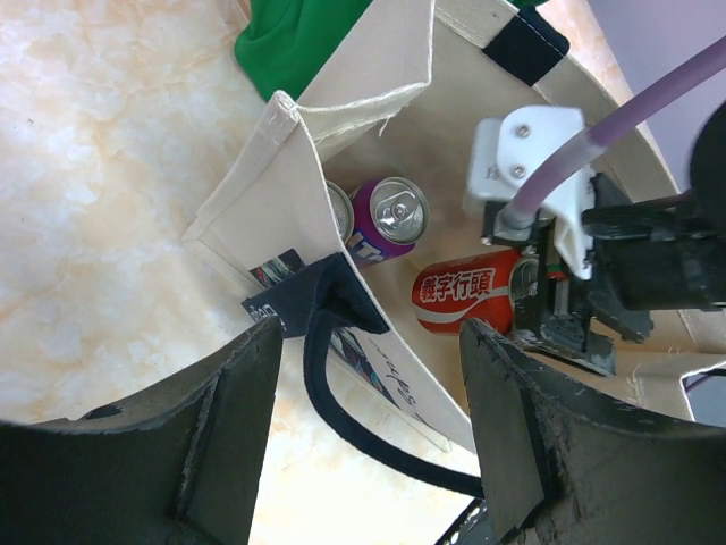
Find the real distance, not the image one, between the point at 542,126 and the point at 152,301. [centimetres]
31.6 centimetres
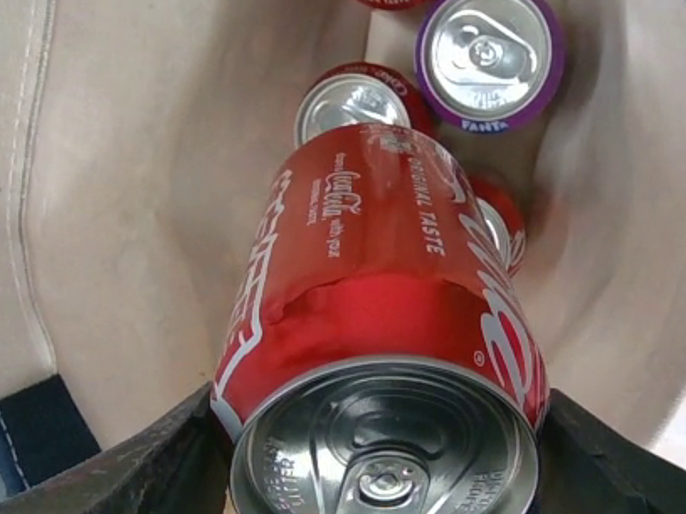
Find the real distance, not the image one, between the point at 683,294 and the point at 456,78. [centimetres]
15.4 centimetres
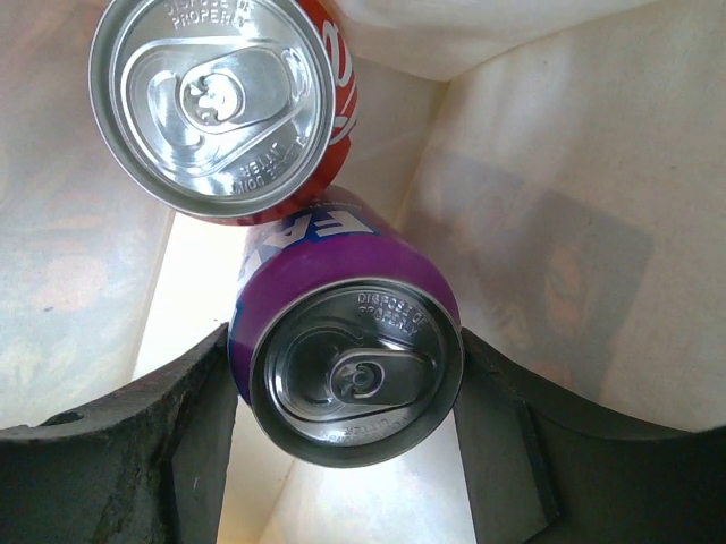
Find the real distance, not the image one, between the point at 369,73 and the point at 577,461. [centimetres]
18.2 centimetres
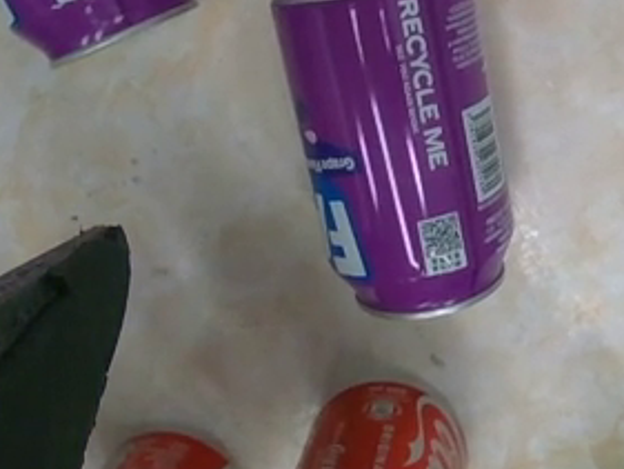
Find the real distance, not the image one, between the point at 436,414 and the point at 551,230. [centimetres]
8.5 centimetres
